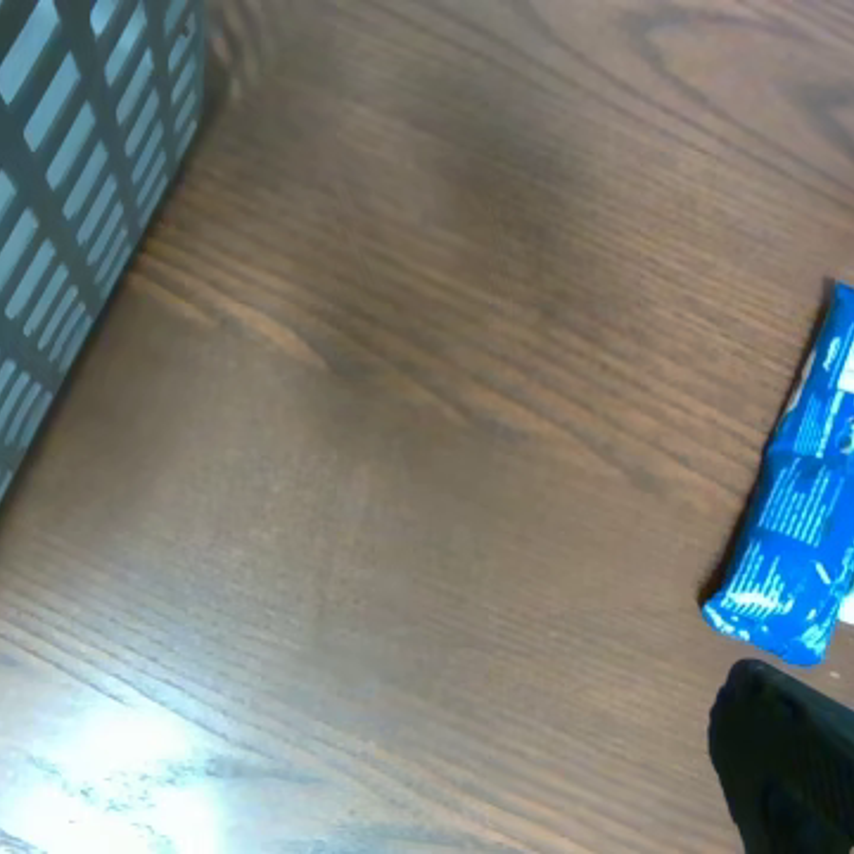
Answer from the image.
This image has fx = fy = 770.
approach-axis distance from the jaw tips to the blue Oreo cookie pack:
26 cm
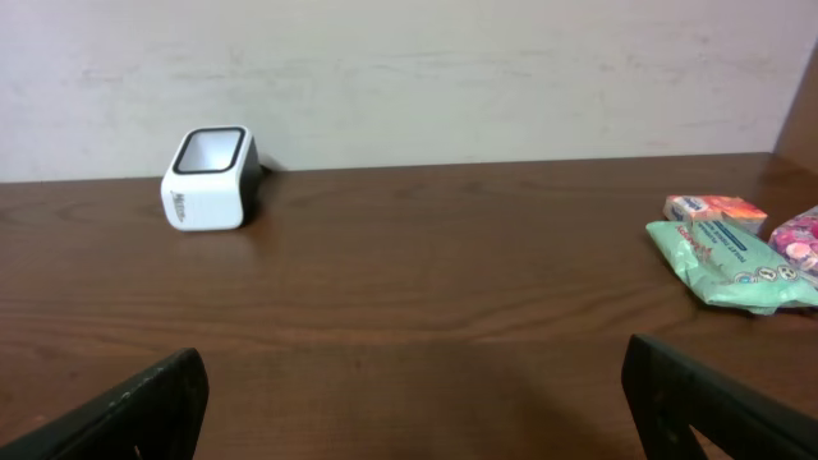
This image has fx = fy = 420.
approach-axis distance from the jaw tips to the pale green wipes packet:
21 cm
